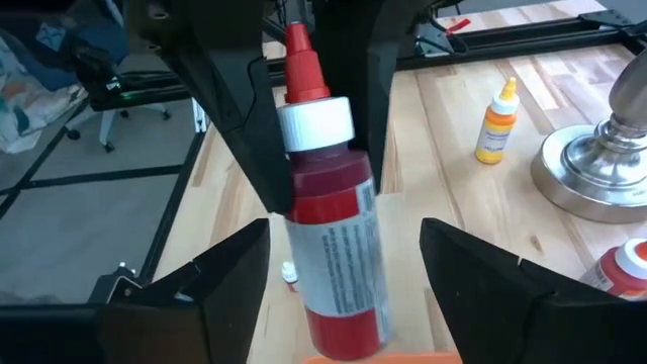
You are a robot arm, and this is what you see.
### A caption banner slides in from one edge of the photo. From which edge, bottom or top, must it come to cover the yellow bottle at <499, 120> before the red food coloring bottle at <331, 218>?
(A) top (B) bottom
A

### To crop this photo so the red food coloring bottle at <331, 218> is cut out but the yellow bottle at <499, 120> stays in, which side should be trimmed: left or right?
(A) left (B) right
A

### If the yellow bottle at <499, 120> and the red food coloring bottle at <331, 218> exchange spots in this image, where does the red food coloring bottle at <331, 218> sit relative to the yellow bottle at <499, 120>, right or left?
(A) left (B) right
B

